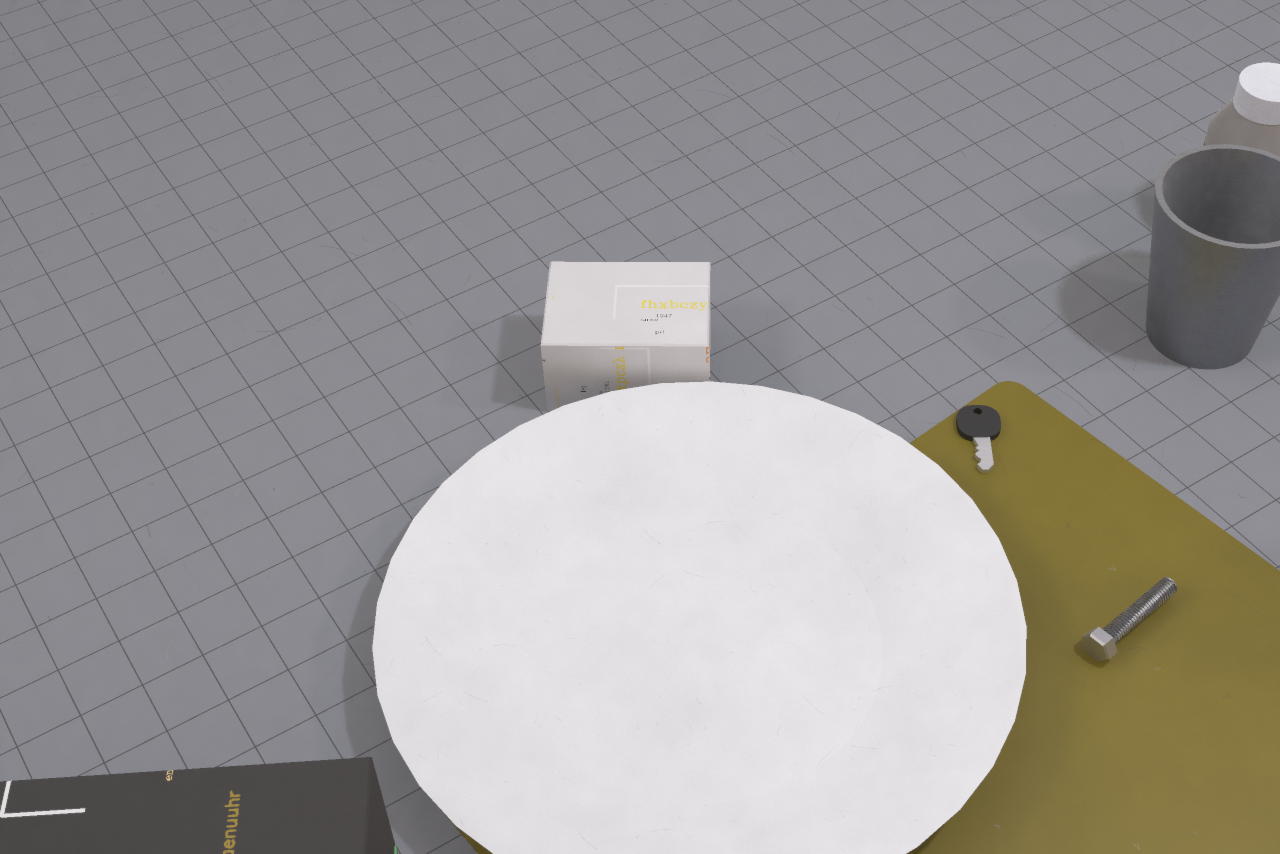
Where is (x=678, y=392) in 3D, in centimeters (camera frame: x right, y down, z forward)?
(1.7, -1.5, 78.1)

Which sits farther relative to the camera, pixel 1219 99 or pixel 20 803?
pixel 1219 99

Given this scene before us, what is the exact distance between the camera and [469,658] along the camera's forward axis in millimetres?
702

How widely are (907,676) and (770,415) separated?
0.461 feet

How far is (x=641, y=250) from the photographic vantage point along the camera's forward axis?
88.0 cm

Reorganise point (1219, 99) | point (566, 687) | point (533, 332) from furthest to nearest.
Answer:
point (1219, 99), point (533, 332), point (566, 687)

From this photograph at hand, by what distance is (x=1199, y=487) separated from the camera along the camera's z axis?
76.3 cm

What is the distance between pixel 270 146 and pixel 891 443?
396 mm

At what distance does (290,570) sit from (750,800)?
22.5 cm

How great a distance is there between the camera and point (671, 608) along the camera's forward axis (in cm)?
72.2

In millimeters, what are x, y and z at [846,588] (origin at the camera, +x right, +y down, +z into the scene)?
(86, 67, 726)

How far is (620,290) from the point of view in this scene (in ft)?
2.612

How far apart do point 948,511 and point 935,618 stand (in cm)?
5.0

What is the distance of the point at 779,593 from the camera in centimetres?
72.6

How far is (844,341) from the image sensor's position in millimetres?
831

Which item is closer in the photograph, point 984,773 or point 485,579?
point 984,773

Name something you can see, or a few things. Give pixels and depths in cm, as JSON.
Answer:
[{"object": "key", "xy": [979, 431], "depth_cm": 78.4}, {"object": "box", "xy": [624, 327], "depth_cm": 78.0}]

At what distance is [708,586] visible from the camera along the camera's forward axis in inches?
28.71
